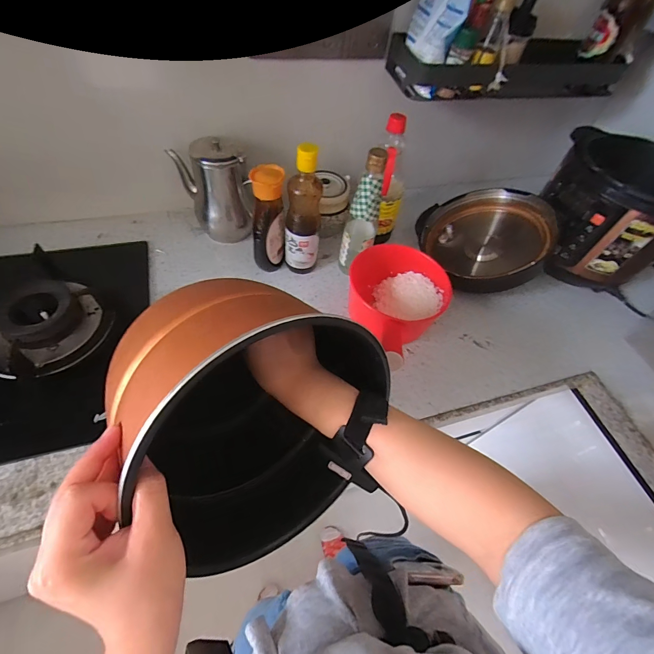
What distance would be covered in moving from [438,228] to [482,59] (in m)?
0.310

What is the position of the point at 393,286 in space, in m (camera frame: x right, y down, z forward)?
(0.130, -0.080, 0.688)

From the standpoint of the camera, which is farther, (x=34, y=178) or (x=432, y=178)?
(x=432, y=178)

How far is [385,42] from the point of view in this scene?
66.3cm

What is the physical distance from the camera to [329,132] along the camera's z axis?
792 millimetres

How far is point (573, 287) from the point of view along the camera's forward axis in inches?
30.18

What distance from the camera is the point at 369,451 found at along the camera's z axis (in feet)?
0.948

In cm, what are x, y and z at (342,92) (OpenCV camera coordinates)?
(3.3, -50.3, 74.7)

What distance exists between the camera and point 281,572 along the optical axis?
1111 mm

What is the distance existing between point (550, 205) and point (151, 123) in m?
0.886

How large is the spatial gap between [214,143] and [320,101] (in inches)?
11.33

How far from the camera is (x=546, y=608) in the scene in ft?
0.636

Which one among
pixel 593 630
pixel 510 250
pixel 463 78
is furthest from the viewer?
pixel 510 250

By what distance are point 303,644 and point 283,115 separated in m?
0.920

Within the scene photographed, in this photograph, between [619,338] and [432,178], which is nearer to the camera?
[619,338]

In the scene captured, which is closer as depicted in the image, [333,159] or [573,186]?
[573,186]

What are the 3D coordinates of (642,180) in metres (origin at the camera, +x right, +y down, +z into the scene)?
(0.722, -0.336, 0.798)

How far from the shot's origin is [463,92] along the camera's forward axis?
666mm

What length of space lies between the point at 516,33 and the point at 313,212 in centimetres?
51.7

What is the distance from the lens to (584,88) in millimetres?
791

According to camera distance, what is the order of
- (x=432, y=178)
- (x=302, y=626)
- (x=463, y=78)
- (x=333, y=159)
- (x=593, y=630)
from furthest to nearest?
(x=432, y=178) > (x=333, y=159) > (x=463, y=78) > (x=302, y=626) > (x=593, y=630)

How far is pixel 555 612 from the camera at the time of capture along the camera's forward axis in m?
0.189

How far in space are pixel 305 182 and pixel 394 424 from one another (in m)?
0.435
